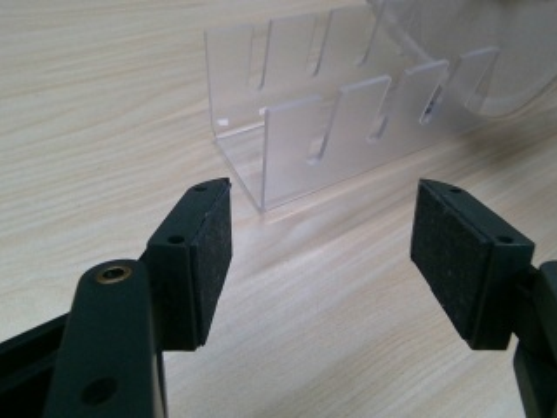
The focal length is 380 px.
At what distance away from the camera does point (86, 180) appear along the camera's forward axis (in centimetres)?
21.3

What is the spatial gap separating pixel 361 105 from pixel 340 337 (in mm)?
108

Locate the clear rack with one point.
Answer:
(340,122)

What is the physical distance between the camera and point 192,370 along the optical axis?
15.5 cm

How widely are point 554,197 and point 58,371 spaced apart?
0.882 feet

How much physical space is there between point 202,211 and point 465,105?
0.659 ft

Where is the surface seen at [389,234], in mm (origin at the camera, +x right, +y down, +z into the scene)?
(60, 14, 203)

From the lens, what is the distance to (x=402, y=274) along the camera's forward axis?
7.38 inches

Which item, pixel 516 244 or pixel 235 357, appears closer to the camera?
pixel 516 244

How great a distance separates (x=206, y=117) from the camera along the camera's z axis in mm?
252

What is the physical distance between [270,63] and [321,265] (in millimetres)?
118

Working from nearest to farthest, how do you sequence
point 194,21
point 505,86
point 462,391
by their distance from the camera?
point 462,391 → point 505,86 → point 194,21

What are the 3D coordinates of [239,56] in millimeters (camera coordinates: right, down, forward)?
(-21, -82, 204)

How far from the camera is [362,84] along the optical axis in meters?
0.169

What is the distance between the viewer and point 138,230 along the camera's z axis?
0.639ft

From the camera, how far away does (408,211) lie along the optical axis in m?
0.213

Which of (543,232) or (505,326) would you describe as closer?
(505,326)

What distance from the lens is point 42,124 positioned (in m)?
0.238
